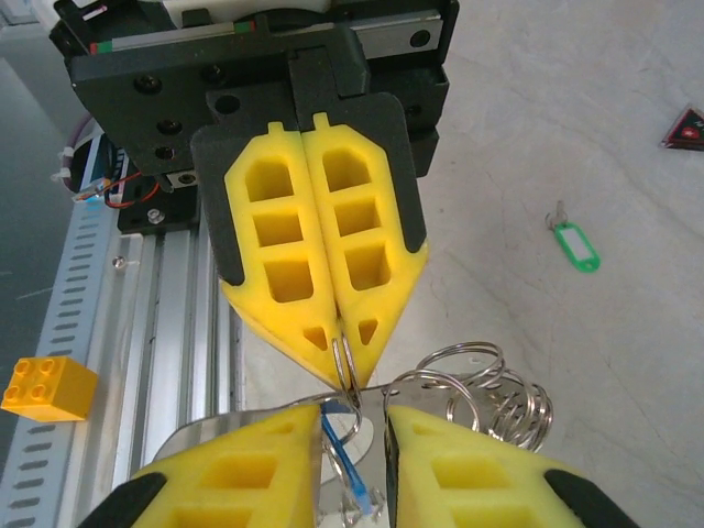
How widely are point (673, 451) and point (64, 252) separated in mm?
476

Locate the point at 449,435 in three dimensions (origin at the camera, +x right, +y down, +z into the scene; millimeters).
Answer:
(18, 30, 75)

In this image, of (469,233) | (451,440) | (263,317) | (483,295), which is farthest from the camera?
(469,233)

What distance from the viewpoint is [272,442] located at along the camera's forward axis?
73mm

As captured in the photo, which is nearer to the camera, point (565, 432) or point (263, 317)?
point (263, 317)

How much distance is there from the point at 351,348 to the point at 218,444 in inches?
1.54

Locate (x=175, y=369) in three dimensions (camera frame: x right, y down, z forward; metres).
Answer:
(-0.124, 0.075, 0.311)

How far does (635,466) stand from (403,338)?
163mm

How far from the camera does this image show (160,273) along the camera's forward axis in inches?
14.25

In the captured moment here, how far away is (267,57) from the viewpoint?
0.108m

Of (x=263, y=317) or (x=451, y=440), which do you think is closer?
(x=451, y=440)

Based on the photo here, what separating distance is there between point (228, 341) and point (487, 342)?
0.190m

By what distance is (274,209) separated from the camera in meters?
0.101

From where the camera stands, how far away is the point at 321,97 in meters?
0.106

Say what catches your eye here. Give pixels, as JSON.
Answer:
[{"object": "tiny blue-headed key", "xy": [350, 473]}]

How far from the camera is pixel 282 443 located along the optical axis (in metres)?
0.073

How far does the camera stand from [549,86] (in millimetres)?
463

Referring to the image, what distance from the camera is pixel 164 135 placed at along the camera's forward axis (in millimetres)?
121
